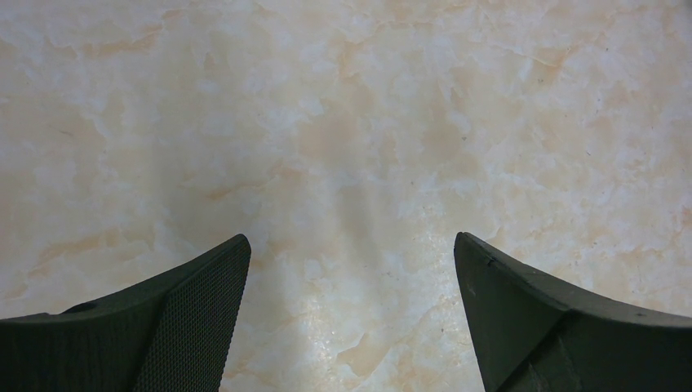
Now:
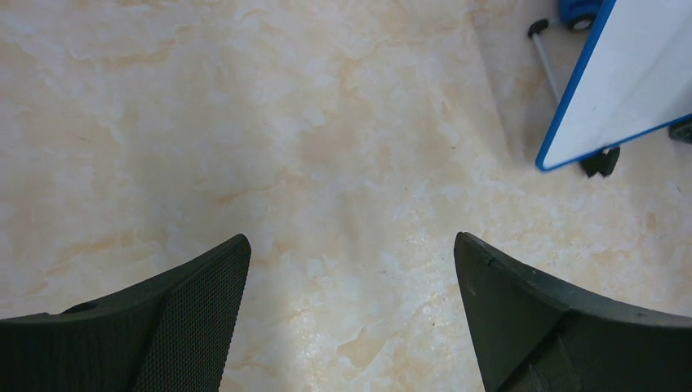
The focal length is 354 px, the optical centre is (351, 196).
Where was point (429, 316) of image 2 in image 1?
[437, 321]
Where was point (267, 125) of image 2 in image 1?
[260, 115]
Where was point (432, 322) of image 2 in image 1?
[440, 328]
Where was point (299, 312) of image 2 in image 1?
[295, 316]
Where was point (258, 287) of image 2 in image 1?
[251, 290]
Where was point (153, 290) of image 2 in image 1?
on the gripper
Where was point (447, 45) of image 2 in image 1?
[458, 26]
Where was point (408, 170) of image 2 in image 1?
[414, 162]
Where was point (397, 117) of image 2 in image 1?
[403, 105]
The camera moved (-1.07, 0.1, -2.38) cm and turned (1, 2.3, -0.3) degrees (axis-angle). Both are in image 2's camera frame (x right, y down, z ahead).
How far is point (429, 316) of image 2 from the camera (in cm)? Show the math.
Match in image 1: (437, 321)
Lens distortion: small
Corrected for the turn = (437, 321) rotated by (-1, -2.3, 0.3) degrees = (422, 327)
Shift in y = 327 − 316 = 11 px
Pixels from centre = 327 − 196 = 131 px
Depth = (focal length × move down − pixels from centre × move ahead) / shift = (354 × 0.1 − 131 × (-2.38)) / 11 = (35.4 − (-311.78)) / 11 = 347.18 / 11 = 31.6 cm
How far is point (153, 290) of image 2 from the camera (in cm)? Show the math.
Match in image 1: it moves with the camera, so can't triangulate
Depth ≈ 8.6 cm
